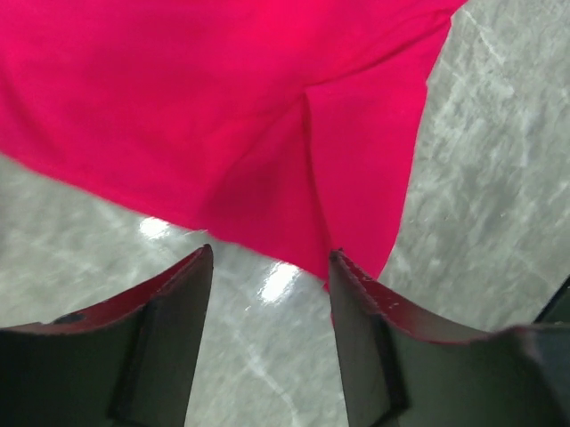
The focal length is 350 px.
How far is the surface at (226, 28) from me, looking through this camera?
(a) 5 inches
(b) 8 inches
(b) 8 inches
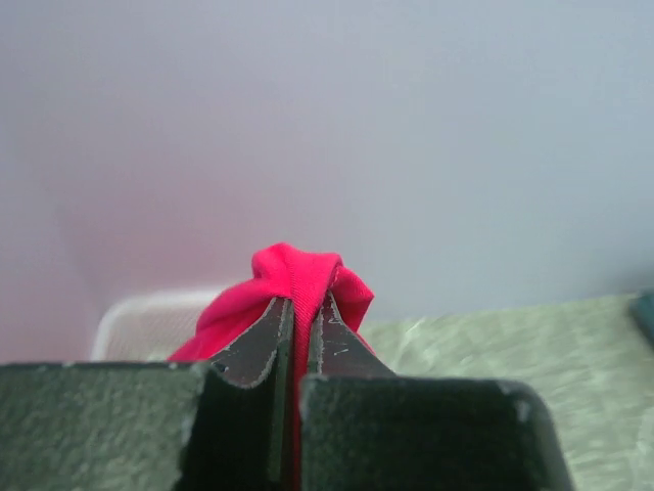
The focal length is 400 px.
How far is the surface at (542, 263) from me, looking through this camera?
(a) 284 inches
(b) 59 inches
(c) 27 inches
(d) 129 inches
(c) 27 inches
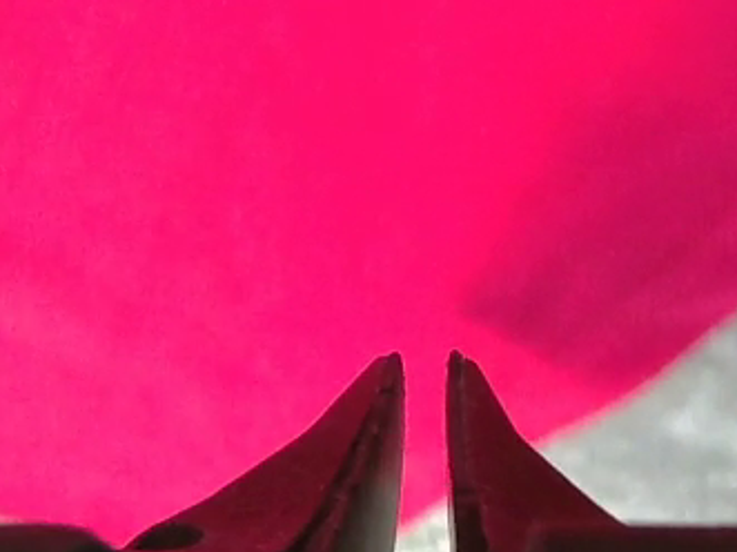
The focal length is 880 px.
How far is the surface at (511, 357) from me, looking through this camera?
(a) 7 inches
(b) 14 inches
(a) 7 inches
